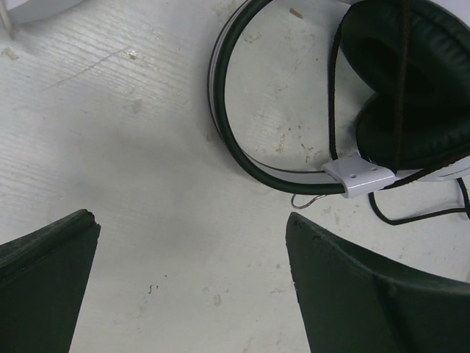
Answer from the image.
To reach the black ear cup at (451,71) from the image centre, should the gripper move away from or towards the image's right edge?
Towards.

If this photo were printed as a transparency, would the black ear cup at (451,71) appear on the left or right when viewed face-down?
Left.

